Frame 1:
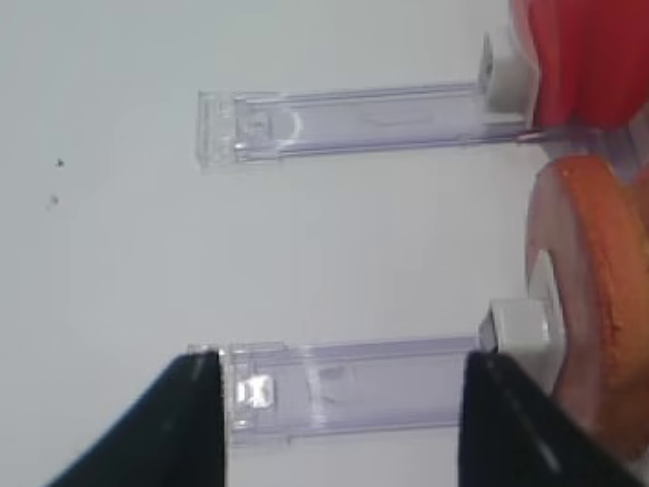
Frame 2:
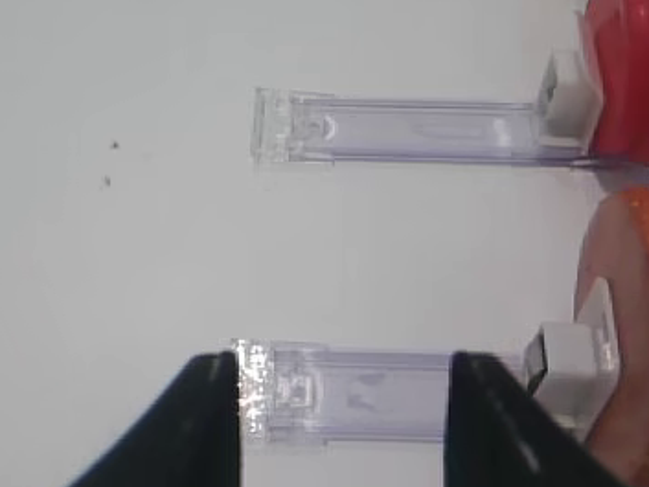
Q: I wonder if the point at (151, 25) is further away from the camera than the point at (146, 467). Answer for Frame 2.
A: Yes.
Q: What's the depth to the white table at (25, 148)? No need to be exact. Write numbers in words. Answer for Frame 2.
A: Forty centimetres.
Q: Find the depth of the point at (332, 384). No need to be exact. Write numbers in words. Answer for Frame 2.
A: Thirty-four centimetres.
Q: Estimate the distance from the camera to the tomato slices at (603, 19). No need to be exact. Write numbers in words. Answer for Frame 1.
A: Thirty-three centimetres.
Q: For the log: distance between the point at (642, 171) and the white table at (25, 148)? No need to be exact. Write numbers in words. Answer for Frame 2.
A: Twenty-seven centimetres.
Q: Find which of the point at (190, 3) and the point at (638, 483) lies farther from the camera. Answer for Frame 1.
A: The point at (190, 3).
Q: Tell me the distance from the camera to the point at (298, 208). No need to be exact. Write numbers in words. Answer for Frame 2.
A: Thirty-eight centimetres.
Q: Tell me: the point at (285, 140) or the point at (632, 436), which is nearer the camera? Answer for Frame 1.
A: The point at (632, 436).
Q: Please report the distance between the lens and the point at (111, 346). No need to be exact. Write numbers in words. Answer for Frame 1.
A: Thirty-five centimetres.
